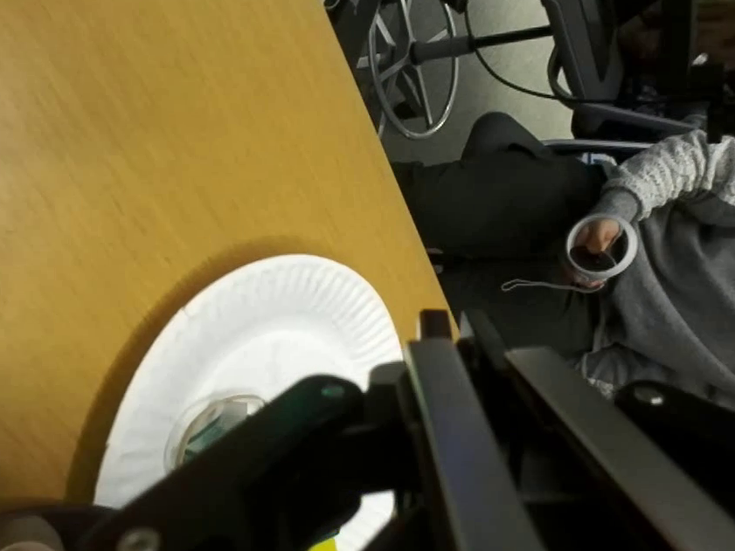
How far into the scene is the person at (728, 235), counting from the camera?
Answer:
Roughly 999 millimetres.
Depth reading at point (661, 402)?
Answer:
110 millimetres.
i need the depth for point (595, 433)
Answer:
It's about 95 millimetres away.
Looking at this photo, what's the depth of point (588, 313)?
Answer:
Estimated at 1126 millimetres.
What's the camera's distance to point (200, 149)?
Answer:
It's roughly 289 millimetres from the lens.
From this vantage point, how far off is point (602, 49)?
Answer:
1651 millimetres or so.
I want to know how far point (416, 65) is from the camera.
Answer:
Roughly 2174 millimetres from the viewpoint.
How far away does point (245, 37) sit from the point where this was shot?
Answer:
Looks like 308 millimetres.
